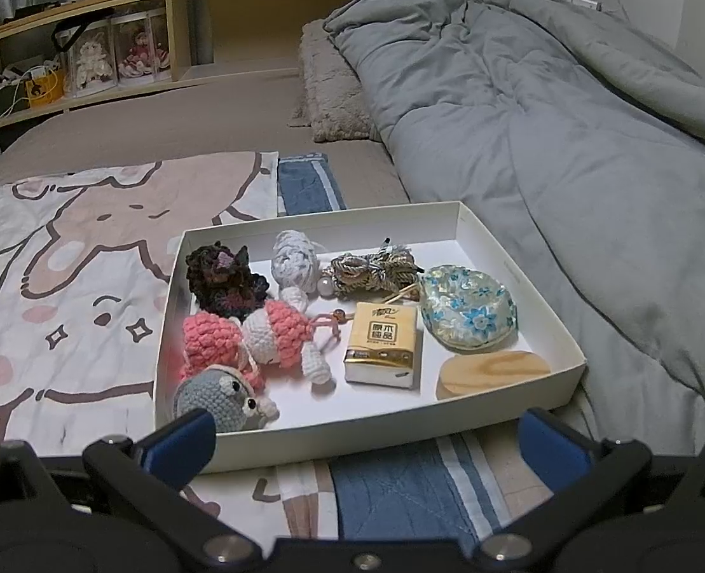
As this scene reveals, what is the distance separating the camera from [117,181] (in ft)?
2.268

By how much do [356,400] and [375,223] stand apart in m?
0.229

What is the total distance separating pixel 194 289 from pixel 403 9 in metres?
0.705

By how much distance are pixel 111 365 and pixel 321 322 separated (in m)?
0.201

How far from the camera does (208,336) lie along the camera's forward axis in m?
0.341

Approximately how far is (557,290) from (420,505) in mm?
223

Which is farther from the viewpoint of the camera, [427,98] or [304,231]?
[427,98]

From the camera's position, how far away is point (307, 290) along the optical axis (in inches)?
17.93

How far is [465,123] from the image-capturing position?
625 mm

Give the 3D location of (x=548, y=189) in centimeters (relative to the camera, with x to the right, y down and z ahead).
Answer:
(19.6, -9.9, 43.9)

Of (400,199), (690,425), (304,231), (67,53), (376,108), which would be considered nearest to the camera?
(690,425)

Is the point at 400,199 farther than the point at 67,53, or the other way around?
the point at 67,53

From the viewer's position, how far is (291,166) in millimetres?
717

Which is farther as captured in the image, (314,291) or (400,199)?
(400,199)

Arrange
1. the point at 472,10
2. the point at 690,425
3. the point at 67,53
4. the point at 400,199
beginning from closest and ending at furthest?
1. the point at 690,425
2. the point at 400,199
3. the point at 472,10
4. the point at 67,53

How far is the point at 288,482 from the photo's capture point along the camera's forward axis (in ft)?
0.979

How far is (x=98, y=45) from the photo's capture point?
1103mm

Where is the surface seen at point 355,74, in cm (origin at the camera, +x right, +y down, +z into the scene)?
(0.2, -42.6, 88.2)

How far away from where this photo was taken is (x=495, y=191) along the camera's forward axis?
1.636 ft

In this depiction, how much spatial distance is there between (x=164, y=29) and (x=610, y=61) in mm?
1105

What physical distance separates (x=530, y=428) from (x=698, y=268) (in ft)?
0.893

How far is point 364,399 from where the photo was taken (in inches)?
14.24

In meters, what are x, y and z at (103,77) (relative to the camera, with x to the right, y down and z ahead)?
(-0.736, -0.613, 1.156)
